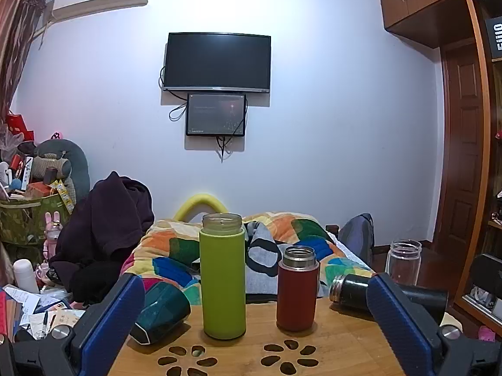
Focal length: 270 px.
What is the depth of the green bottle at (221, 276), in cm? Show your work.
Physical size ≈ 6.0 cm
Endpoints: (200, 276), (244, 276)
Size in pixels = 244 − 200 = 44 px
Distance from the camera = focal length × physical size ÷ size in pixels = 270 × 6.0 ÷ 44 = 36.8 cm
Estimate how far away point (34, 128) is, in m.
1.52
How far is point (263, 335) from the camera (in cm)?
36.6
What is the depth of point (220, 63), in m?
1.66
